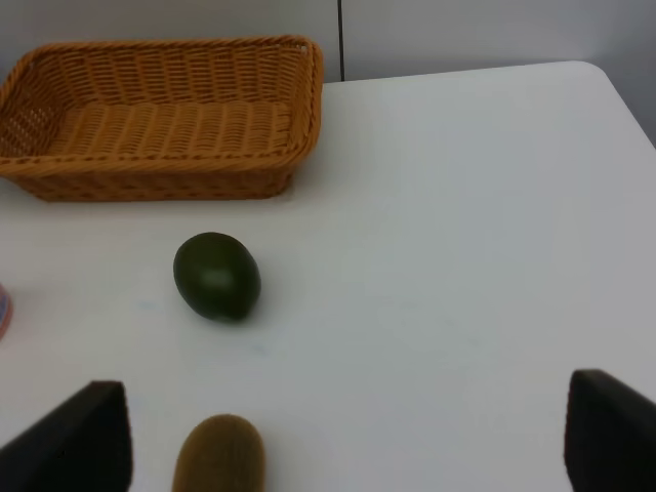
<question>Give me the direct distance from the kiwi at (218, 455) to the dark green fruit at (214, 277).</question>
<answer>12.7 cm.</answer>
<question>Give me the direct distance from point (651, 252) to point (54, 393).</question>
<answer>45.9 cm.</answer>
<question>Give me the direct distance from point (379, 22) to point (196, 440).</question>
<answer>49.7 cm.</answer>
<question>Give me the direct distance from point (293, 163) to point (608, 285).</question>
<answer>26.0 cm.</answer>
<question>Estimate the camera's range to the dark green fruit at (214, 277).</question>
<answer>42.9 cm.</answer>
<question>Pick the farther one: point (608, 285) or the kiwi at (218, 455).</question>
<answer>Point (608, 285).</answer>
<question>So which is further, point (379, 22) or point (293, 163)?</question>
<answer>Point (379, 22).</answer>
